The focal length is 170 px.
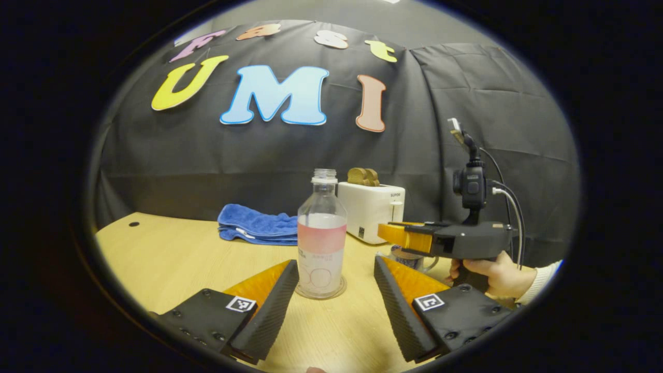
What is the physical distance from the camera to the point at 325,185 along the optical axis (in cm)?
20.7

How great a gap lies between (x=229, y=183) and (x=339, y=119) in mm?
437

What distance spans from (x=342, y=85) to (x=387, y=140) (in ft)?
1.014

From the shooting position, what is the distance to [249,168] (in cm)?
46.3

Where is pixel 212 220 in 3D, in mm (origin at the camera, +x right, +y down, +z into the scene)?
(-415, 120, 452)

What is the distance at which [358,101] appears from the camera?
548 mm

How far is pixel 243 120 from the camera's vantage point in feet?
1.414

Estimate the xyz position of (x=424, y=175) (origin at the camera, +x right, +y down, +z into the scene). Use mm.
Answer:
(366, -62, 584)

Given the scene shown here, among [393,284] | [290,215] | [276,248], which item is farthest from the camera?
[290,215]

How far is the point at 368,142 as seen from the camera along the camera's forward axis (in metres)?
0.570

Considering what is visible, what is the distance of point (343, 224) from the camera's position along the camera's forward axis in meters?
0.210

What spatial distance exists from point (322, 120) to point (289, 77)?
242 millimetres

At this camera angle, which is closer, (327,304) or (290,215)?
(327,304)

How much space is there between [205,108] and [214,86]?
11.1 centimetres

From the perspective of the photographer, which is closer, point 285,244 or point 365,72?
point 285,244

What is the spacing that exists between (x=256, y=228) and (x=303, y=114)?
0.433m

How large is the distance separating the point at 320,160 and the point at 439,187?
49.3 centimetres

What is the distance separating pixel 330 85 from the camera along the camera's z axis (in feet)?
1.680

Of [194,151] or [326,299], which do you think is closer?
[326,299]

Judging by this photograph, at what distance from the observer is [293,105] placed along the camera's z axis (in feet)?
1.553

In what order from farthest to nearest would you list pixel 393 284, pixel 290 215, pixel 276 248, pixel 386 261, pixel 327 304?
1. pixel 290 215
2. pixel 276 248
3. pixel 327 304
4. pixel 386 261
5. pixel 393 284

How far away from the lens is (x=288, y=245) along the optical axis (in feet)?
1.309

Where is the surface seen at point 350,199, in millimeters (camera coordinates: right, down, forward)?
(54, 33, 501)
